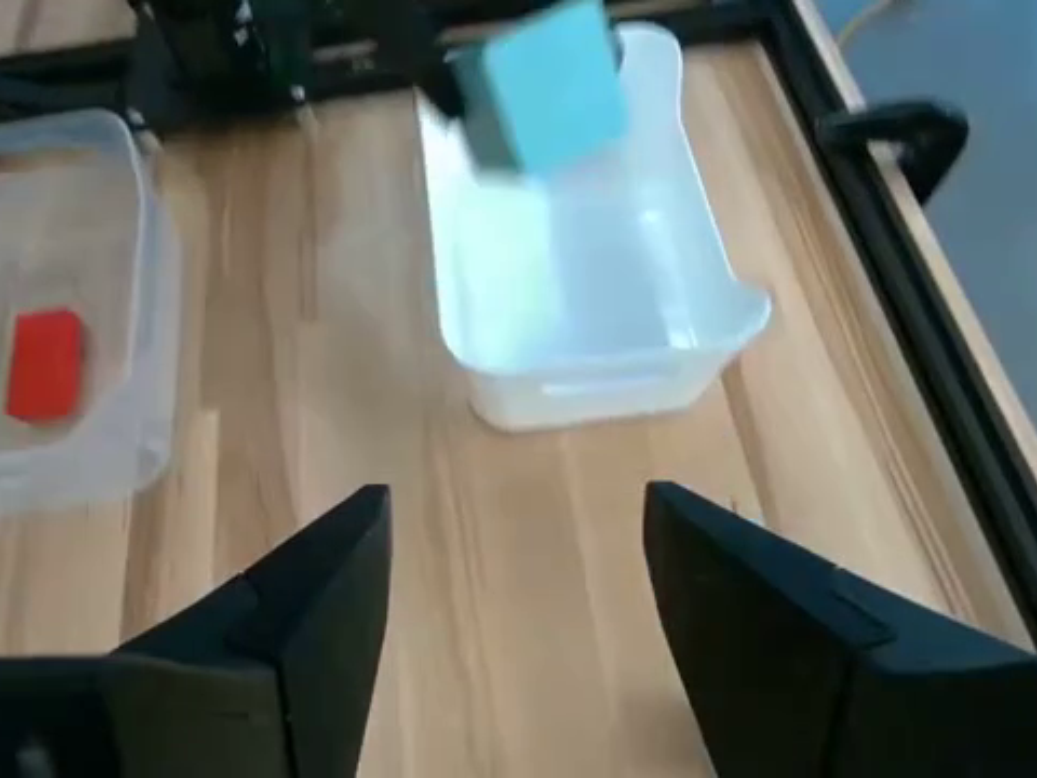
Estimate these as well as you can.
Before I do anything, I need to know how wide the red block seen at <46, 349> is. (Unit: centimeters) 3.6 cm
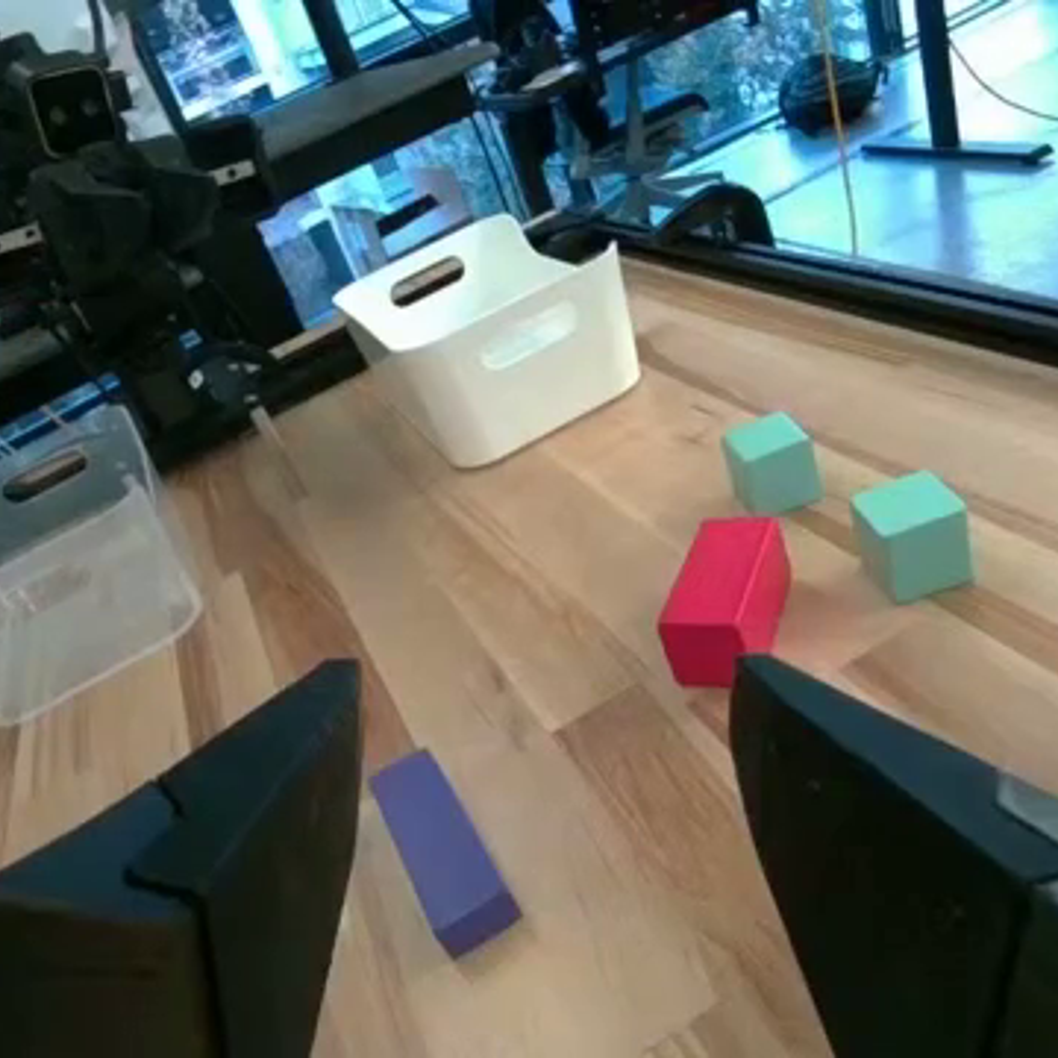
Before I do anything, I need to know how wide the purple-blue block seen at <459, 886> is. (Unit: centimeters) 2.4 cm
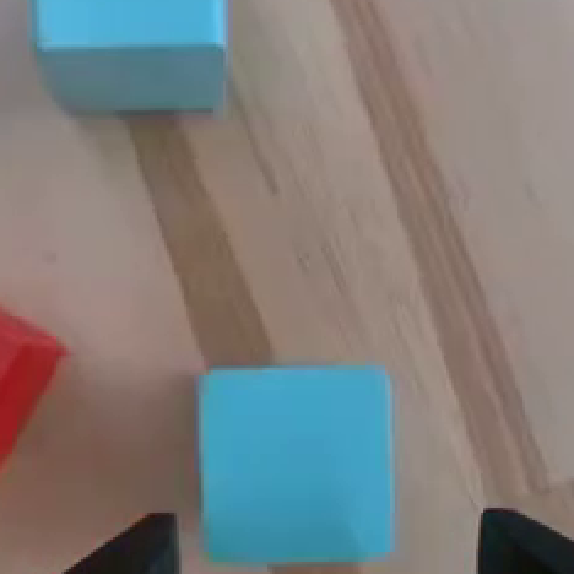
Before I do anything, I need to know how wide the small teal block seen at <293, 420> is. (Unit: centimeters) 2.9 cm
